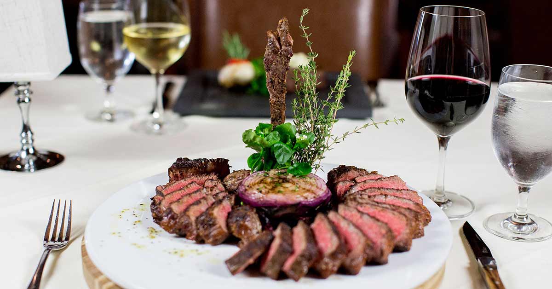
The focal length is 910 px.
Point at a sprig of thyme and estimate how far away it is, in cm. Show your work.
Pixel: (320, 109)
Endpoints: (308, 8), (319, 167)
Size in the image = sqrt((319 - 308)^2 + (167 - 8)^2) = 159 px
True size ≈ 16.5 cm
Distance from the camera = focal length * true size / size in the image = 910 * 16.5 / 159 = 94.4 cm
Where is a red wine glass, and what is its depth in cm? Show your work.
Pixel: (447, 83)
Endpoints: (449, 7), (449, 217)
Size in the image = 217 - 7 = 210 px
True size ≈ 22.4 cm
Distance from the camera = focal length * true size / size in the image = 910 * 22.4 / 210 = 97.1 cm
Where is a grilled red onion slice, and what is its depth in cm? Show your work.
Pixel: (284, 193)
Endpoints: (238, 189), (330, 196)
Size in the image = sqrt((330 - 238)^2 + (196 - 189)^2) = 92 px
True size ≈ 8.9 cm
Distance from the camera = focal length * true size / size in the image = 910 * 8.9 / 92 = 88.0 cm
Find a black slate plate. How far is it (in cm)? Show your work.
Pixel: (257, 105)
Endpoints: (179, 98), (368, 100)
Size in the image = sqrt((368 - 179)^2 + (100 - 98)^2) = 189 px
True size ≈ 28.6 cm
Distance from the camera = focal length * true size / size in the image = 910 * 28.6 / 189 = 137.7 cm
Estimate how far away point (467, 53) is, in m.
0.948
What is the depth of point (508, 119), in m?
0.904
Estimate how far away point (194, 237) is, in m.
0.850
